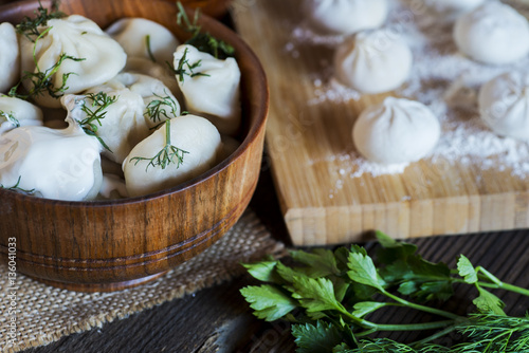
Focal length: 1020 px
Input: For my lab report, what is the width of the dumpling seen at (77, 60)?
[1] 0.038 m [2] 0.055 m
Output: 2
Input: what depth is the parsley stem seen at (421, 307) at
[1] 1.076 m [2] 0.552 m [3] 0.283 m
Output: 2
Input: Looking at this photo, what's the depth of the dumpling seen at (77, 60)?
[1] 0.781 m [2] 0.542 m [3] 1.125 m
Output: 2
